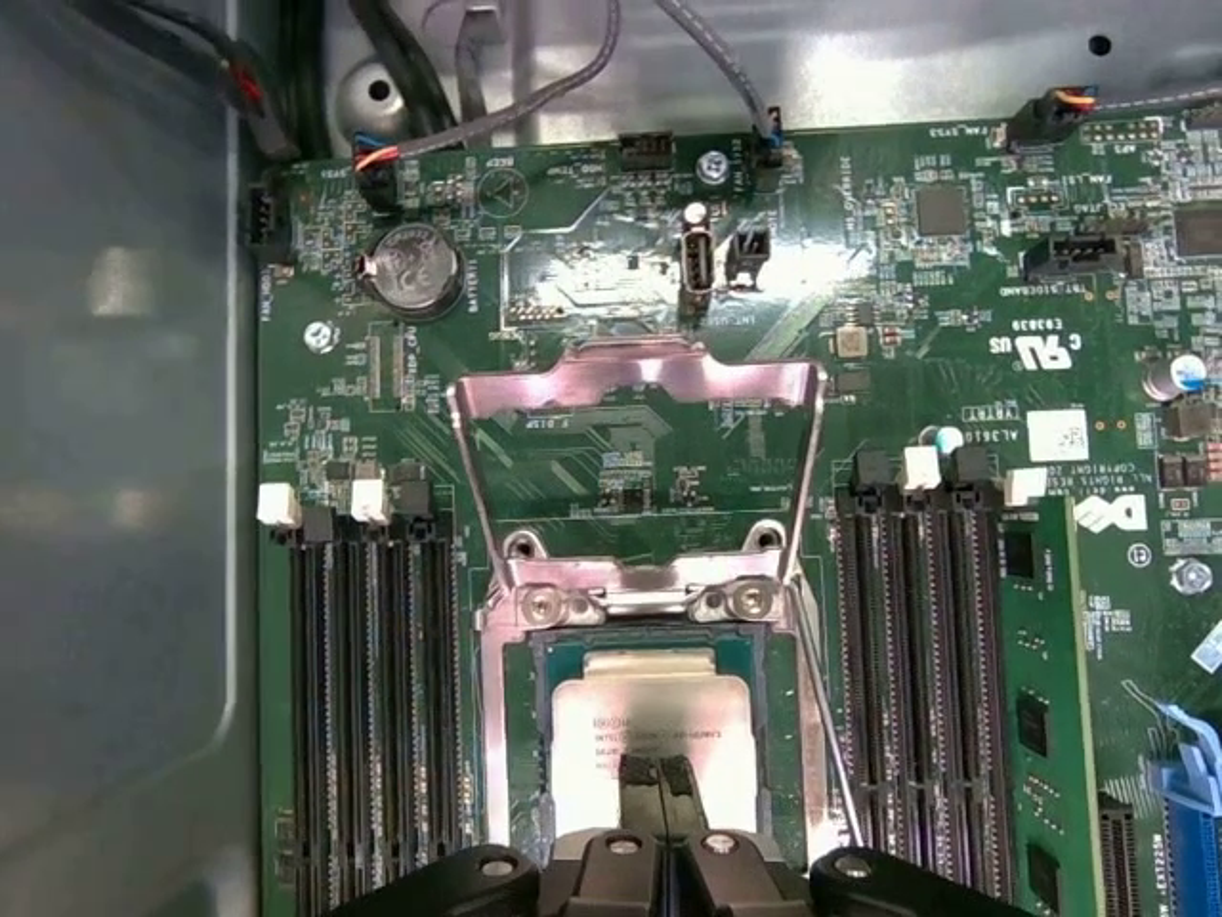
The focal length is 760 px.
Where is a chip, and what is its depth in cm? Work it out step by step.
Pixel: (940, 201)
Edges: (917, 211), (967, 211)
Size in pixels = 967 - 917 = 50 px
Real size: about 1.2 cm
Distance from the camera = focal length * real size / size in pixels = 760 * 1.2 / 50 = 18.2 cm
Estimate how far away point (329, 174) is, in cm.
18.2
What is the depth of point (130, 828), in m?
0.135
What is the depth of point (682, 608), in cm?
16.5
